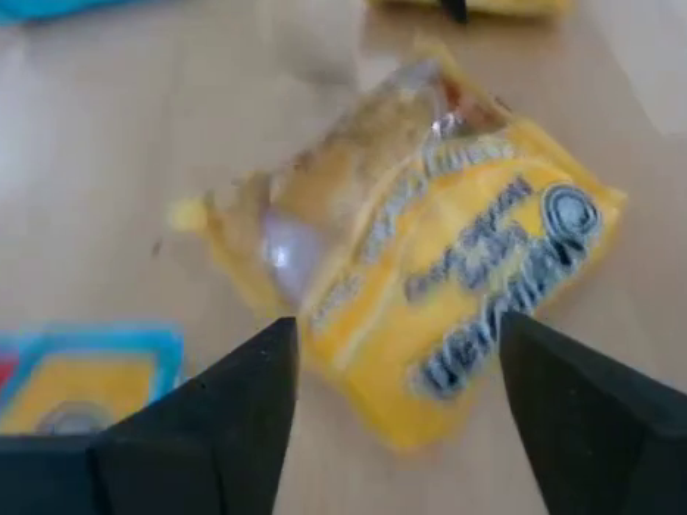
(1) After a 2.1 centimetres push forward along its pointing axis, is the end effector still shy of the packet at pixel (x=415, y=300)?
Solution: Yes.
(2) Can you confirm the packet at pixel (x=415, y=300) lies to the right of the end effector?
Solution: Yes.
